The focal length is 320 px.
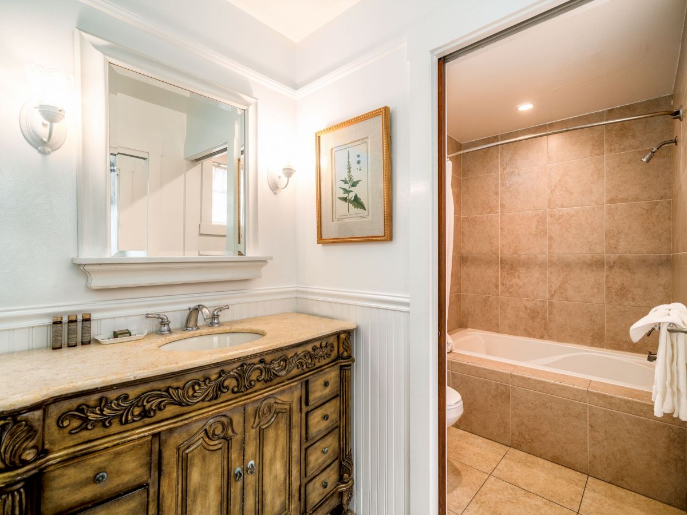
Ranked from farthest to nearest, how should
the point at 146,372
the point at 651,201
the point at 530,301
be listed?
the point at 530,301 > the point at 651,201 > the point at 146,372

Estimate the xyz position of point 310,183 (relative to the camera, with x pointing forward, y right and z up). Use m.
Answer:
(1.94, -0.20, 0.44)

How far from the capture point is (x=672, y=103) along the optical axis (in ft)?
6.98

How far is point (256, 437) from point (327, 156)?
4.59ft

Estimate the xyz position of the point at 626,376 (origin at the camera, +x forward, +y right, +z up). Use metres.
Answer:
(2.36, 2.07, -0.88)

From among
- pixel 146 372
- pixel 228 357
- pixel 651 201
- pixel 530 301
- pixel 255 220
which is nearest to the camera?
pixel 146 372

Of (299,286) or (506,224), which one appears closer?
(299,286)

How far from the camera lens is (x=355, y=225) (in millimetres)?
1673

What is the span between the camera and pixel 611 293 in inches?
97.7

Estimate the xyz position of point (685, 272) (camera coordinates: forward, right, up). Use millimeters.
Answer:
(1383, 1473, -63)

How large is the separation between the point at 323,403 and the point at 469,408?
1.43 metres

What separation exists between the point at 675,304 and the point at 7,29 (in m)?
2.58

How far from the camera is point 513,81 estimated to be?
207 centimetres

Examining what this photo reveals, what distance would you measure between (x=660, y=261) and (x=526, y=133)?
4.64 ft

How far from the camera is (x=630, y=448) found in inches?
69.5

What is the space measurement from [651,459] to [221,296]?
2433 millimetres

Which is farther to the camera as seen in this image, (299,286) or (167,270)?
(299,286)

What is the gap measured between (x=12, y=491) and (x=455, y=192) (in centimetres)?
330

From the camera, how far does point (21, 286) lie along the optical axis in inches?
44.4

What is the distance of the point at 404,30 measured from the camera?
1486 mm

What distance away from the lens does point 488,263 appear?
10.2 feet

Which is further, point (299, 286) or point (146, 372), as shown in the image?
point (299, 286)

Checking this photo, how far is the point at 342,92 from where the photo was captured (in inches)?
69.2
